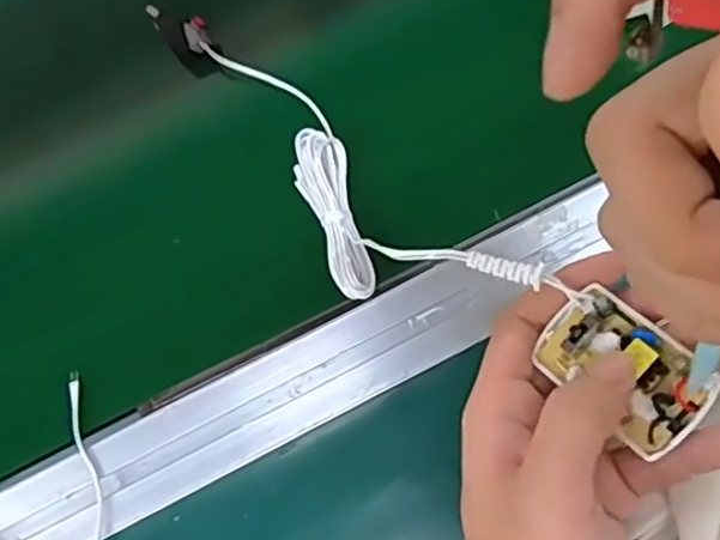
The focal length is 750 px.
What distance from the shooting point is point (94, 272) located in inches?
18.59

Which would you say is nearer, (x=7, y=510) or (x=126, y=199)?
(x=7, y=510)

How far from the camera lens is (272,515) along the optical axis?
33.6cm

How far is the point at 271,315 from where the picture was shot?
0.512m

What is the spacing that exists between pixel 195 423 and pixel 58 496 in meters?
0.069

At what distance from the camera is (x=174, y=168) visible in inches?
20.08

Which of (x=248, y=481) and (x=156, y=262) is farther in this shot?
(x=156, y=262)

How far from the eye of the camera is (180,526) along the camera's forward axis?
0.333 metres

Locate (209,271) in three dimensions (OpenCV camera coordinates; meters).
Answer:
(-0.101, 0.001, 0.505)

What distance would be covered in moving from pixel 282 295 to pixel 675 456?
0.312 m

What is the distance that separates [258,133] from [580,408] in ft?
1.174

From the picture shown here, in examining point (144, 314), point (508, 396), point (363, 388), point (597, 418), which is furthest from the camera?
point (144, 314)

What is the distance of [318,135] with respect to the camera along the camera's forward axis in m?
0.359

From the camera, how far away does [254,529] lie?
1.098 ft

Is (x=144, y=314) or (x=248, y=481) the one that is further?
(x=144, y=314)

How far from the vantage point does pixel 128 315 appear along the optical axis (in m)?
0.473

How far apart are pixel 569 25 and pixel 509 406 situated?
161mm

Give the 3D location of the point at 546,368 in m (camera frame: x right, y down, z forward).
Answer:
(0.071, 0.037, 0.281)

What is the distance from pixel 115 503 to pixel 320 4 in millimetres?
364

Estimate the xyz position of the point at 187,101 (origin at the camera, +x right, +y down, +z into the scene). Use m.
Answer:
(-0.120, -0.118, 0.521)

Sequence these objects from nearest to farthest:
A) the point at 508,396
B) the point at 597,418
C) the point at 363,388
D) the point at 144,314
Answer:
the point at 597,418 → the point at 508,396 → the point at 363,388 → the point at 144,314

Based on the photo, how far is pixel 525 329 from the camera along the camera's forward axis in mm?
285

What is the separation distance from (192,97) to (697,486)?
39.9 centimetres
